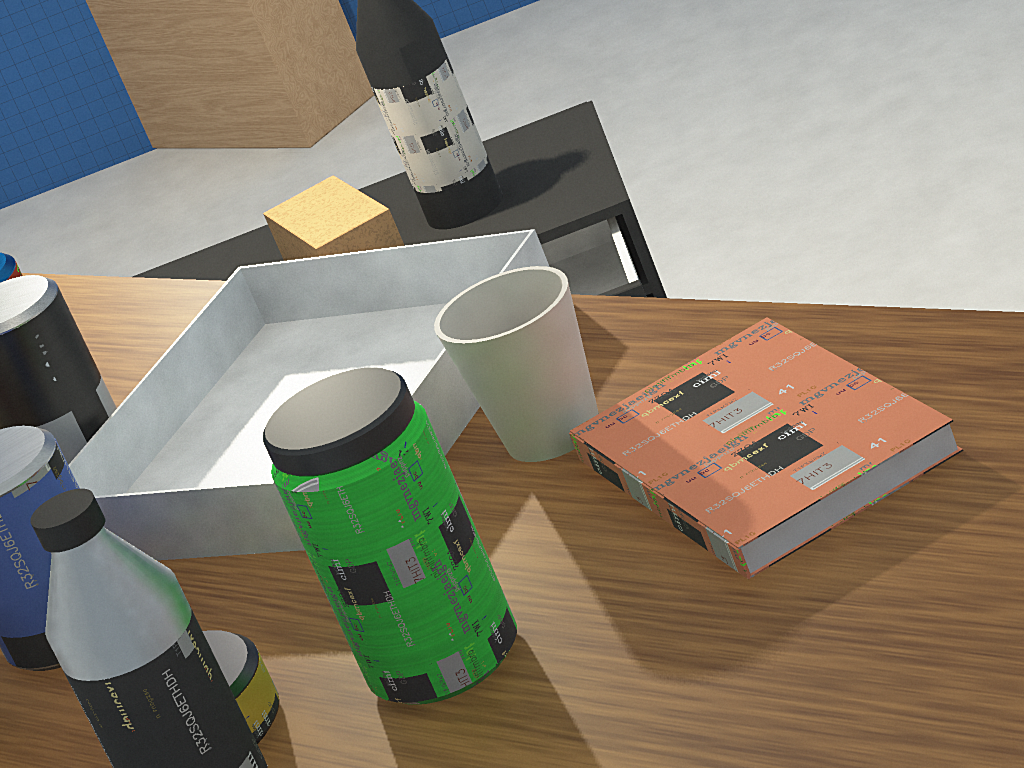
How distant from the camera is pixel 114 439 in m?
1.75

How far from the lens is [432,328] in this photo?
1799 millimetres

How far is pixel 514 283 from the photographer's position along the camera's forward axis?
64.42 inches

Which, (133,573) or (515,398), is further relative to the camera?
(515,398)

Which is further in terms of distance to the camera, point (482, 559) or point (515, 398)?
point (515, 398)

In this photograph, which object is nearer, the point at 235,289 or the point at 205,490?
the point at 205,490

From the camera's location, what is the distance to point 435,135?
2.85 metres

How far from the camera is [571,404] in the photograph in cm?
160.8

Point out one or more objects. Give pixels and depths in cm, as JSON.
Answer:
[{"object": "jar", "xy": [389, 536], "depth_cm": 140.7}, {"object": "book", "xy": [764, 445], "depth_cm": 151.5}]

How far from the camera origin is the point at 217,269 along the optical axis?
301.5 cm

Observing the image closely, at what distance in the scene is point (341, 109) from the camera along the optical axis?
14.674ft

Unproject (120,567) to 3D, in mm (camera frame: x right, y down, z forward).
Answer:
(-172, 80, 1361)

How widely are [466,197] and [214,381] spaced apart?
1069mm

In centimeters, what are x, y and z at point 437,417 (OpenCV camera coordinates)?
(-4.0, 1.8, 166.1)

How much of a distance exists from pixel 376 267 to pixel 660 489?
1.207ft

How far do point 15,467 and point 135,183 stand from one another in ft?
9.92

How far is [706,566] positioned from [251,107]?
3.06m

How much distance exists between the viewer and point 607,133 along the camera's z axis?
410.2cm
